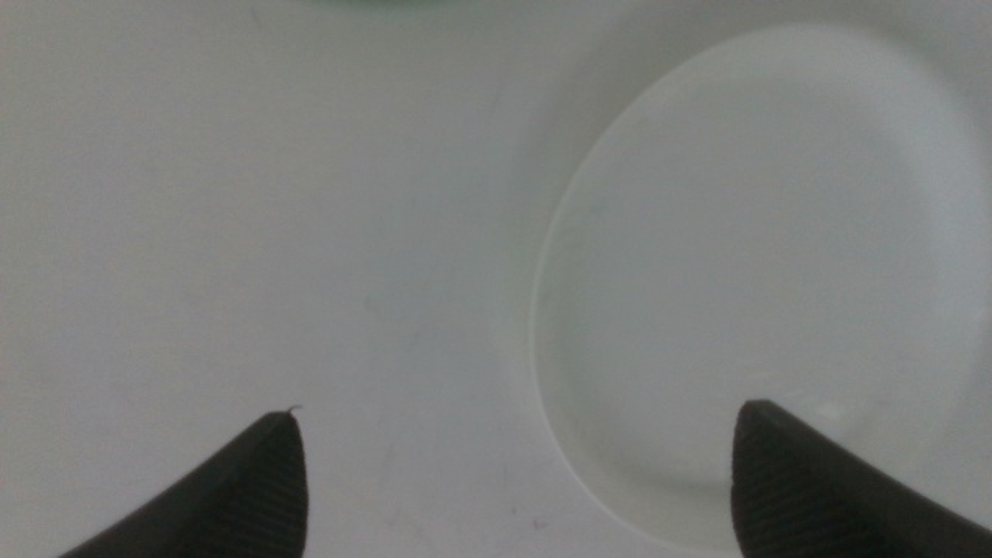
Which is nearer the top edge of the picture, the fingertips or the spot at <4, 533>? the fingertips
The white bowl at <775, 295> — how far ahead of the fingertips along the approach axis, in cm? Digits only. 13.7
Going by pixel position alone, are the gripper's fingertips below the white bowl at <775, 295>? yes
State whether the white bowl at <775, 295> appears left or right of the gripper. right
